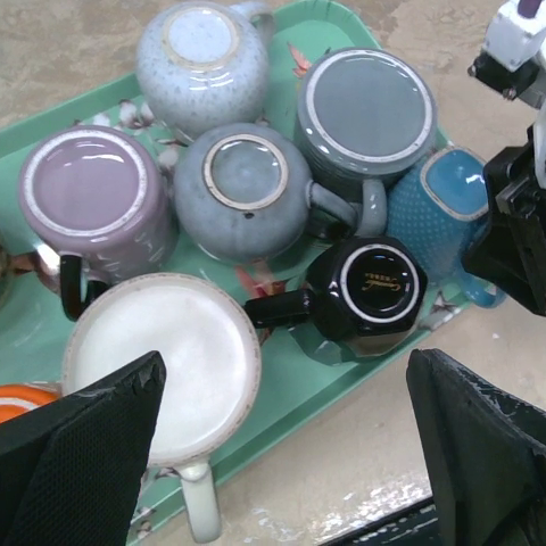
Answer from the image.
Question: Nudging the blue mug seen at (437,198) sideways with fingers on its right side in the camera's view: toward the gripper or away from the gripper?
A) away from the gripper B) toward the gripper
Answer: B

Question: Would shoving the green tray seen at (8,352) leftward bring it closer to the middle of the picture?
A) no B) yes
Answer: A

Question: If the photo were a map with north at the top, would the black mug seen at (353,302) be south of the blue mug seen at (437,198)?
A) no B) yes
Answer: B

Question: When shrinking the frame from the right edge only, which survives the crop longest, the black mug seen at (353,302) or the blue mug seen at (437,198)?
A) the blue mug B) the black mug
Answer: B

Question: Viewed upside down, would the black mug seen at (353,302) look lower in the photo than the large grey mug seen at (366,130)?
A) no B) yes
Answer: A

Question: If this photo were printed mirror-reversed across a two-page spread, which page would the large grey mug seen at (366,130) be on, right or left?
A) right B) left
Answer: B

